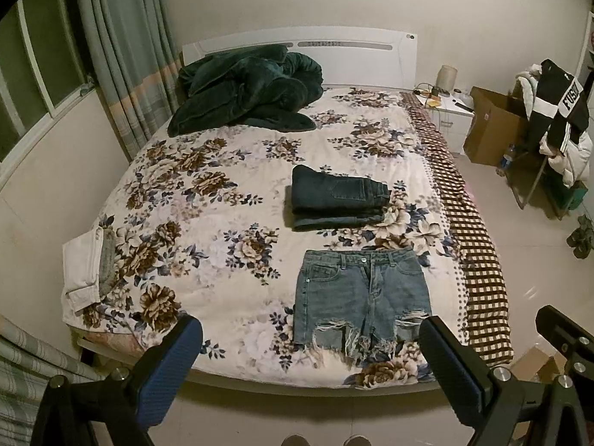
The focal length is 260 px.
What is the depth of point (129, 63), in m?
1.186
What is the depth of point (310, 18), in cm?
149.8
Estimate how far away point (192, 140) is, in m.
1.380
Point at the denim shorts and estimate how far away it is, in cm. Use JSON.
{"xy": [355, 300], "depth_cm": 78.5}
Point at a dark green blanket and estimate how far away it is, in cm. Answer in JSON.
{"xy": [255, 86], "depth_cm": 127.5}
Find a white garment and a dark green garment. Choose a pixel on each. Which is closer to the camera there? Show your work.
White garment: at (81, 251), depth ≈ 82.1 cm
Dark green garment: at (322, 199), depth ≈ 91.3 cm
Depths: 82.1 < 91.3
Closer: white garment
